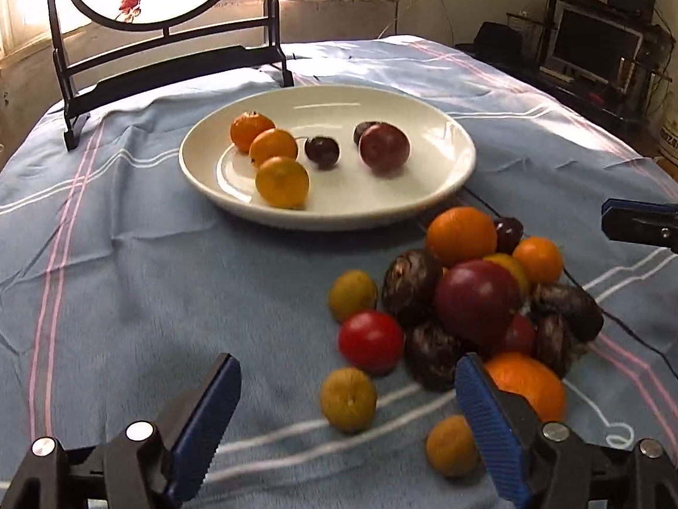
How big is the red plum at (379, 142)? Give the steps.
True span ≈ 4.5 cm
Endpoints: (366, 128), (402, 168)
Span in the image = √((402 - 366)² + (168 - 128)²) = 54 px
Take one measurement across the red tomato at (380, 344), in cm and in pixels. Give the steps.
True span ≈ 3.3 cm
Endpoints: (340, 325), (402, 355)
Span in the image = √((402 - 340)² + (355 - 325)²) = 69 px
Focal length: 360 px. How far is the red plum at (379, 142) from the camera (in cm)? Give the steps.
Distance from the camera = focal length · true span / span in the image = 360 · 4.5 / 54 = 30.0 cm
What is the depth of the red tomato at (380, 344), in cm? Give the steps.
Distance from the camera = focal length · true span / span in the image = 360 · 3.3 / 69 = 17.2 cm
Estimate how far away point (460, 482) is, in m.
0.127
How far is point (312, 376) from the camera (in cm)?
17.1
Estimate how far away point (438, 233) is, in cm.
20.5
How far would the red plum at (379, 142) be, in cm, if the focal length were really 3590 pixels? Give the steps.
Distance from the camera = focal length · true span / span in the image = 3590 · 4.5 / 54 = 299.2 cm
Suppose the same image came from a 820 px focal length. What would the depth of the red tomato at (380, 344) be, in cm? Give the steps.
Distance from the camera = focal length · true span / span in the image = 820 · 3.3 / 69 = 39.2 cm
